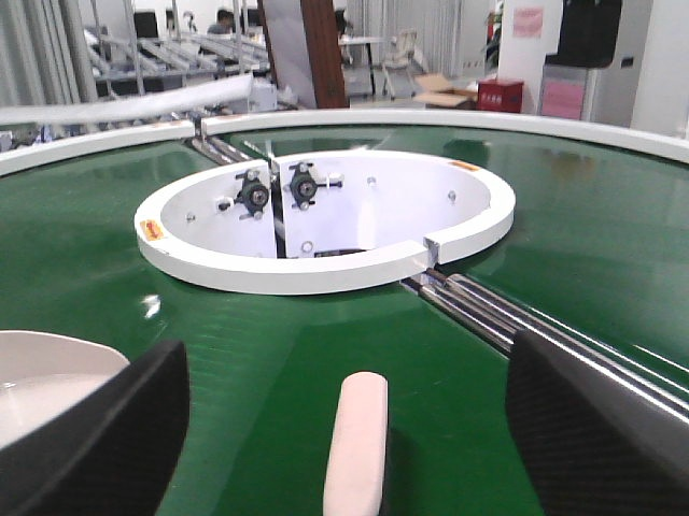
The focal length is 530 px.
**Question:** Depth check: which is nearer the camera, point (x=298, y=138) or point (x=380, y=331)? Use a full sentence.
**Answer:** Of point (x=298, y=138) and point (x=380, y=331), the shallower in depth is point (x=380, y=331).

**Question:** What depth does the camera see point (x=518, y=199) at in m? Roughly is fine. Use a full sentence.
**Answer:** The z-distance from the camera to point (x=518, y=199) is 1.0 meters.

**Question:** For point (x=640, y=393) and point (x=652, y=147), whose distance to the camera is larger? Use a full sentence.
**Answer:** Between point (x=652, y=147) and point (x=640, y=393), the one that lies farther from the camera is point (x=652, y=147).

**Question:** Which would the camera see as farther away: point (x=78, y=69) or point (x=79, y=118)? Use a full sentence.
**Answer:** Seen from the camera, of point (x=78, y=69) and point (x=79, y=118) the further one is point (x=78, y=69).

**Question:** In the actual world, point (x=380, y=331) is how far from point (x=652, y=147) in m? Roughly is fine. Use a full sentence.
**Answer:** The 3D distance between point (x=380, y=331) and point (x=652, y=147) comes to 1.0 meters.

